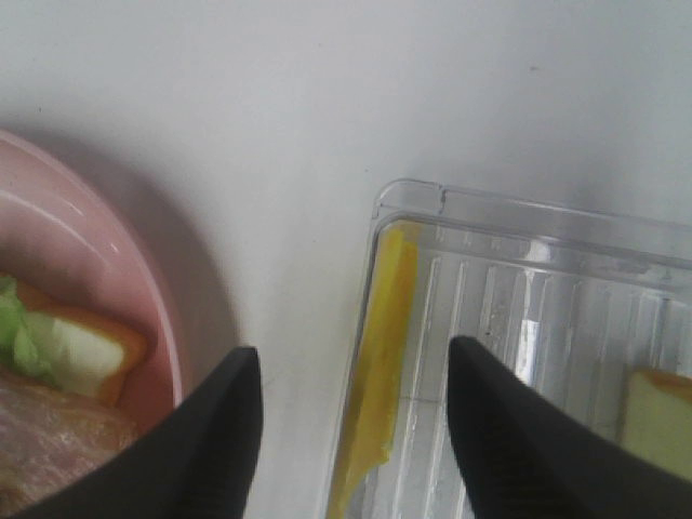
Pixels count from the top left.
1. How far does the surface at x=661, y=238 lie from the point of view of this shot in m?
Roughly 0.190 m.
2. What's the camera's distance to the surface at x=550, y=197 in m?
Roughly 0.212 m.
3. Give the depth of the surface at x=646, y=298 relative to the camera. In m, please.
Roughly 0.209 m.
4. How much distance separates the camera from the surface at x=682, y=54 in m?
Roughly 0.216 m.
